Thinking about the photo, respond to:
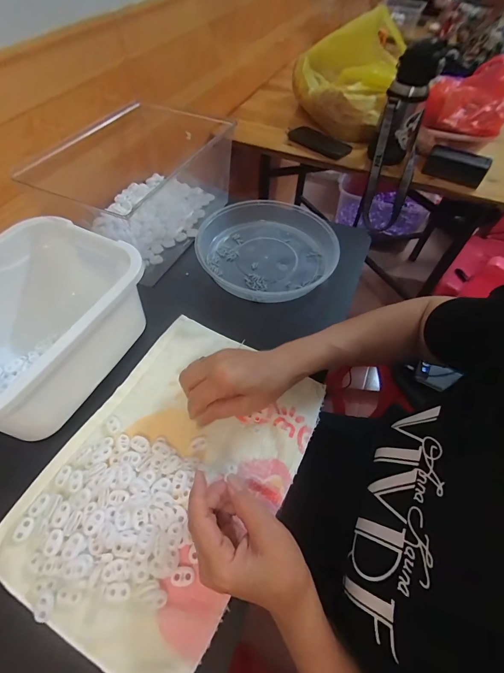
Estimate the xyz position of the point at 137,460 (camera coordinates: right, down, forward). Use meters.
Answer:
(-0.126, 0.136, 0.345)

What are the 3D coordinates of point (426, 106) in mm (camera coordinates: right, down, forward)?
(389, -515, 705)

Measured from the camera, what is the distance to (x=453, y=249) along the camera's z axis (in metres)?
1.26

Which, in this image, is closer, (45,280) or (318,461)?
(45,280)

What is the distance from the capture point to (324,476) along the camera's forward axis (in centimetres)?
63.8

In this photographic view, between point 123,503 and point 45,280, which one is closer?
point 123,503

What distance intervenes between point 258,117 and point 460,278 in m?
0.90

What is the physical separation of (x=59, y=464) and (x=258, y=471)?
0.22 metres

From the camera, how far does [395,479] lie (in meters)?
0.30

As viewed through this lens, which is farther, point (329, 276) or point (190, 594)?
point (329, 276)

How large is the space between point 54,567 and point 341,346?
14.10 inches

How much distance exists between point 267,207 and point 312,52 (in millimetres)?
704

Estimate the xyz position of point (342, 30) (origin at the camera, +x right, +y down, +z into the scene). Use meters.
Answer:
(0.250, -0.843, 0.870)

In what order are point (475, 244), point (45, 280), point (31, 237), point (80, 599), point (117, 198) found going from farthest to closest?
point (475, 244) > point (117, 198) > point (45, 280) > point (31, 237) > point (80, 599)

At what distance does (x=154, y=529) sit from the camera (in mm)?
306

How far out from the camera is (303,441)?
0.37 meters

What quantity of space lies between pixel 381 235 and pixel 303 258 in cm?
132.2

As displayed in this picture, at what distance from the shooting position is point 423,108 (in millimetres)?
706

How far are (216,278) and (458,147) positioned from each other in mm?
688

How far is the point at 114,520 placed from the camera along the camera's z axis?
1.015ft

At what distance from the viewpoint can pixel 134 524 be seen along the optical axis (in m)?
0.31

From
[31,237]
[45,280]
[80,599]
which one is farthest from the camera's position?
[45,280]

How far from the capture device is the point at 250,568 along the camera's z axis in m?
0.24
